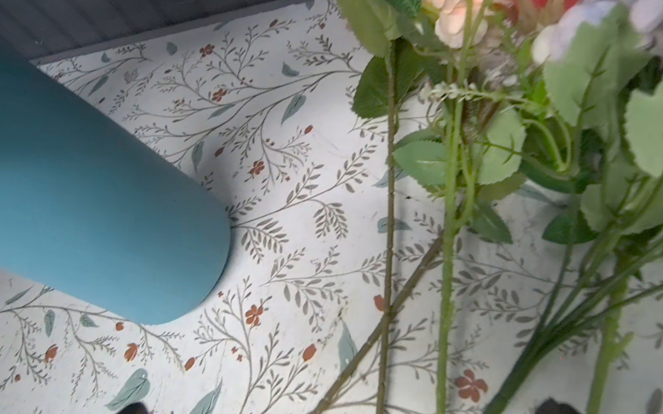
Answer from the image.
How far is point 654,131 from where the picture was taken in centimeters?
14.6 cm
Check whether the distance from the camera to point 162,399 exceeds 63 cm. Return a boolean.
false
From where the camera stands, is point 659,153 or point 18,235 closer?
point 659,153
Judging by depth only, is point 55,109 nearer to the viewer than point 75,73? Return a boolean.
true
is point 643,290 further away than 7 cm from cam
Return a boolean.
true
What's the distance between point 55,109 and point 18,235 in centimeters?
5.6 cm
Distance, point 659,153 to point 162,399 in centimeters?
29.3 cm
